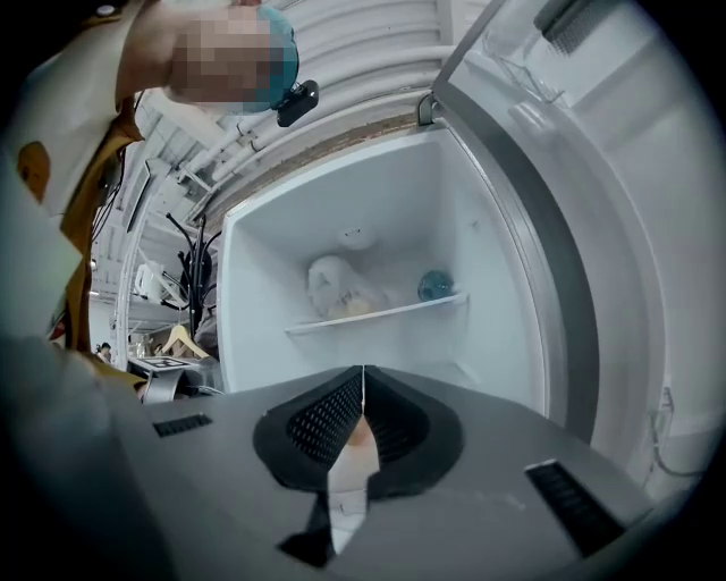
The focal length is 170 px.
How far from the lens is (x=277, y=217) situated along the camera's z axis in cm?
30.9

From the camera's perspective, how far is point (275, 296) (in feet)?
1.259

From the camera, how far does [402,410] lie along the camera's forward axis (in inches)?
2.64

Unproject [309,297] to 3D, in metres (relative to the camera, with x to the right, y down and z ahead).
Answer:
(-0.165, 0.033, 0.515)

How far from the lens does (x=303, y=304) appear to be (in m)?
0.491

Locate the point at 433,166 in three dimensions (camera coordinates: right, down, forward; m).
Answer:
(0.119, -0.201, 0.237)

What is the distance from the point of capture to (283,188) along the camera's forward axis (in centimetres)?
26.0

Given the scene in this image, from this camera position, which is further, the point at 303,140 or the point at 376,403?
the point at 303,140

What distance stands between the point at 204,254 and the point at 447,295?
88.9 cm

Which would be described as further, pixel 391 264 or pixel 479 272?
pixel 391 264

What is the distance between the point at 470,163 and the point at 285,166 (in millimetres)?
1410

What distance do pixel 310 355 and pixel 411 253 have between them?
47.5cm

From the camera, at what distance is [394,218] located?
0.381 meters

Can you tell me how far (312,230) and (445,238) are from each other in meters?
0.298

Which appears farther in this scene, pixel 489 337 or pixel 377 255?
pixel 377 255

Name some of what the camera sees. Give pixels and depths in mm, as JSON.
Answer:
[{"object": "pale bag", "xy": [335, 284], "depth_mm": 478}, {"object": "shelf", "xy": [373, 316], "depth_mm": 327}]

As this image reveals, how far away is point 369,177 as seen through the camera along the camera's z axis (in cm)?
25.9

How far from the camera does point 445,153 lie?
206 mm
